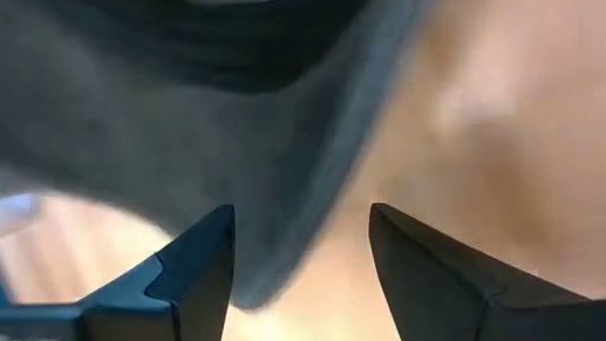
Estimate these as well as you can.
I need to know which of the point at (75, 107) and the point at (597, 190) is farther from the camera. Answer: The point at (75, 107) is further.
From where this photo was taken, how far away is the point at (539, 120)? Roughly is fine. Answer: Maybe 10 cm.
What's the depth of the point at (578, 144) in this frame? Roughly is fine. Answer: It's roughly 10 cm from the lens.
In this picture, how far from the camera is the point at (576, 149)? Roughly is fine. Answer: Maybe 10 cm.
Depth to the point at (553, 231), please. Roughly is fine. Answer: Somewhere near 11 cm.
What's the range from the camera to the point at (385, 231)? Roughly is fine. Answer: It's 10 cm away.
